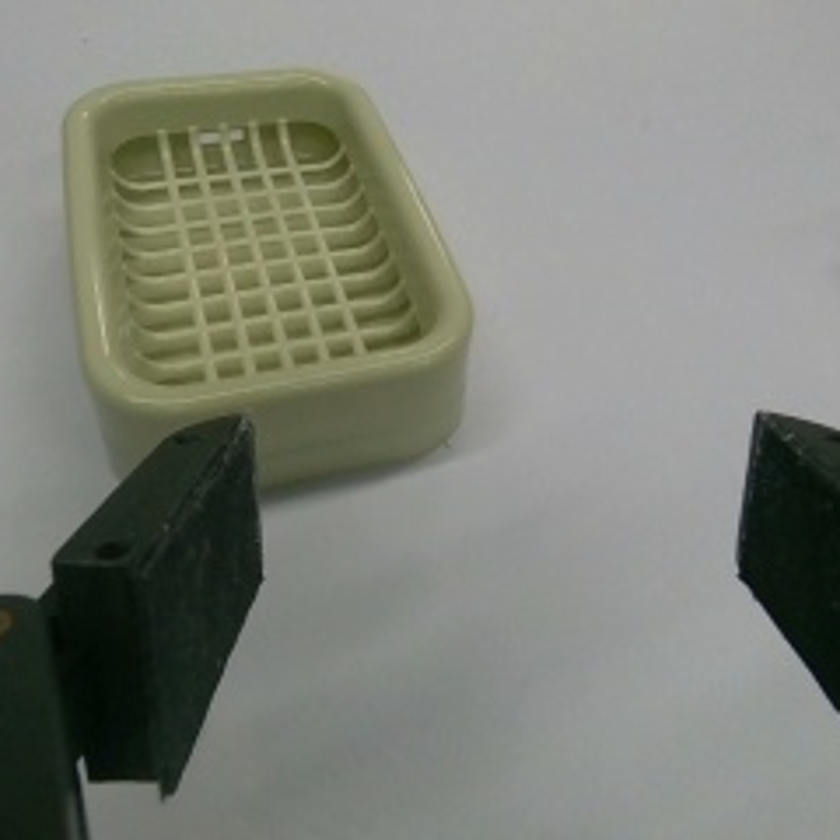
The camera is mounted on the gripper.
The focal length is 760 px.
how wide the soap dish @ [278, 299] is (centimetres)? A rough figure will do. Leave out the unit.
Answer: 8
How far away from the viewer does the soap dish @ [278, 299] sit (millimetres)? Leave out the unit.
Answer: 192
